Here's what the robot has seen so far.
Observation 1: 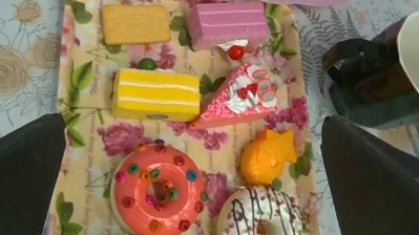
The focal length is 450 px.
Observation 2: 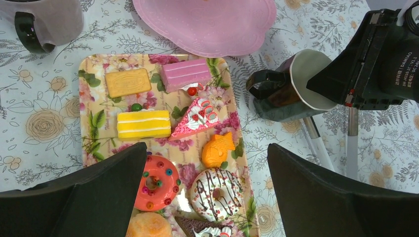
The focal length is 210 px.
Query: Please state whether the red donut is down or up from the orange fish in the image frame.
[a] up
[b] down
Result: [b] down
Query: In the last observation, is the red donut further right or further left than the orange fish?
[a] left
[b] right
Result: [a] left
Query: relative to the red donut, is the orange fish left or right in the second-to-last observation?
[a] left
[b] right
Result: [b] right
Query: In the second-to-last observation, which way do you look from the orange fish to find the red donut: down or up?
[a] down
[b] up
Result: [a] down
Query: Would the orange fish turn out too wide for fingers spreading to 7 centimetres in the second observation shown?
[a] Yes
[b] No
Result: [b] No
